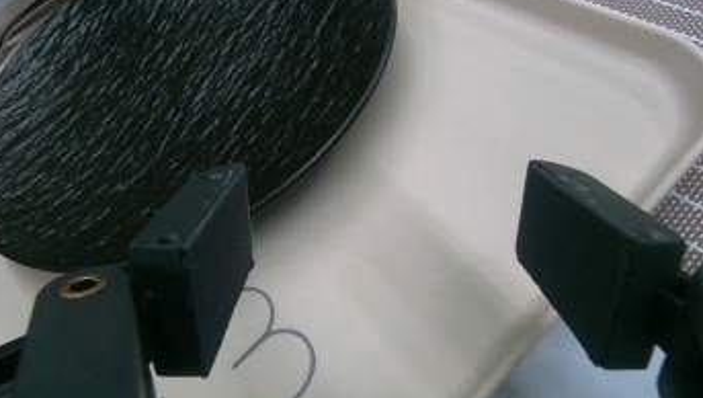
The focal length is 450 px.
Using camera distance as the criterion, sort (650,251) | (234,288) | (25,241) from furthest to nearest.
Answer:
(25,241) > (234,288) > (650,251)

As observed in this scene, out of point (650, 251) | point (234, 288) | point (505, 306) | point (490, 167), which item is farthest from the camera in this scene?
point (490, 167)

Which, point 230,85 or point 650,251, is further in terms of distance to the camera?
point 230,85

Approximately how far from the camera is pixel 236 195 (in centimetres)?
9.4

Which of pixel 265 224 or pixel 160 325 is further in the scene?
pixel 265 224

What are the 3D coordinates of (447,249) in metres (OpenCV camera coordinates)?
(0.031, 0.016, 0.144)

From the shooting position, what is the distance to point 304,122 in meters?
0.169

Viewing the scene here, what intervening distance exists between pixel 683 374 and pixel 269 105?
0.514 feet

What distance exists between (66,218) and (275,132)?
0.092 meters

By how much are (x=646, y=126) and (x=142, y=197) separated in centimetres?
18.4

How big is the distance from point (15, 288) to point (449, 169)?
0.604ft

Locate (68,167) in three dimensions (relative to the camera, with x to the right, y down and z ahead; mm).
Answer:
(-125, -14, 197)

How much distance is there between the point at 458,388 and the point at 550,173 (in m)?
0.066

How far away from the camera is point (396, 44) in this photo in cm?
20.0

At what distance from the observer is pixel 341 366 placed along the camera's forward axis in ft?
0.439

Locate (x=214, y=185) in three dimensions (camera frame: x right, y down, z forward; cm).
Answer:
(-2.8, -0.3, 9.0)

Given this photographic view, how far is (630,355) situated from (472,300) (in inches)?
2.28

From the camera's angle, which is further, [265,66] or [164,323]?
[265,66]

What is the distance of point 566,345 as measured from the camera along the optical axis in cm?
12.2

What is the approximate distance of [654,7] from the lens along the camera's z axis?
0.177 meters

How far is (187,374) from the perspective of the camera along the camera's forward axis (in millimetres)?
77

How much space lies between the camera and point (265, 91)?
0.615 feet

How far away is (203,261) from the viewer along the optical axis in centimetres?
7.6
